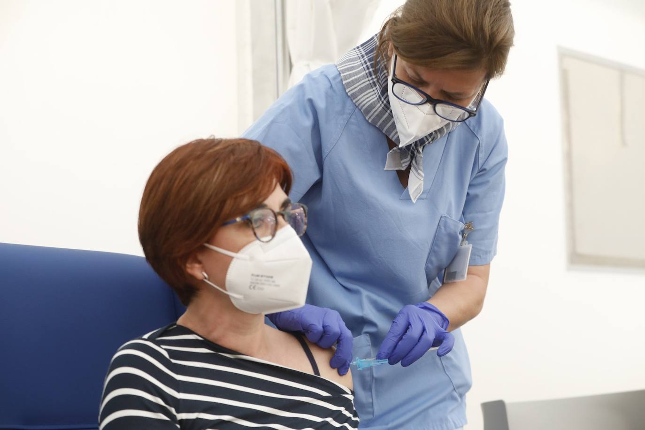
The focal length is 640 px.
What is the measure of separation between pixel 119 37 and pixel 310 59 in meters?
0.80

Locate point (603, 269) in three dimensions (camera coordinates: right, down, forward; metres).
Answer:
(1.52, 0.29, 3.47)

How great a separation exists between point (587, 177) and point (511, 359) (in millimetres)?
1134

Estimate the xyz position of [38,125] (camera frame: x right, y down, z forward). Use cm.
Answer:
(-108, -34, 243)

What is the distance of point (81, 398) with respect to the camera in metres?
1.32

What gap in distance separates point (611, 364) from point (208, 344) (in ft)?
9.93

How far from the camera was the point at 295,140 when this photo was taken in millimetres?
1378

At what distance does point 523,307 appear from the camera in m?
3.18

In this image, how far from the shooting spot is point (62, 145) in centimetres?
246

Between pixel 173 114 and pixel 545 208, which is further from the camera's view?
pixel 545 208

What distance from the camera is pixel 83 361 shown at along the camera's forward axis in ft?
4.34

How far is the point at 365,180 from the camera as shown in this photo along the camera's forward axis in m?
1.41

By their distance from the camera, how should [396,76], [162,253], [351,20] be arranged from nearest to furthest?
[162,253] → [396,76] → [351,20]

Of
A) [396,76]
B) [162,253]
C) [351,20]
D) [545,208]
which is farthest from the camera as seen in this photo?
[545,208]

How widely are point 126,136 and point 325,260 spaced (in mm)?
1480

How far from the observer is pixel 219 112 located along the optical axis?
9.39 feet

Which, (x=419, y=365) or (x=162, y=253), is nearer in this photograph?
(x=162, y=253)

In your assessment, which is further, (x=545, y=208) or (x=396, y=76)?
(x=545, y=208)

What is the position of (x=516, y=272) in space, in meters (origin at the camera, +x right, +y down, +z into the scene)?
(0.96, 0.29, 3.18)

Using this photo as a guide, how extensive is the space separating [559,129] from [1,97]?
2.67 m

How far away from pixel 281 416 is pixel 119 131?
5.79 feet

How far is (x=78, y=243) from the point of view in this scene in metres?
2.48

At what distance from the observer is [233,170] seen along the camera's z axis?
112cm
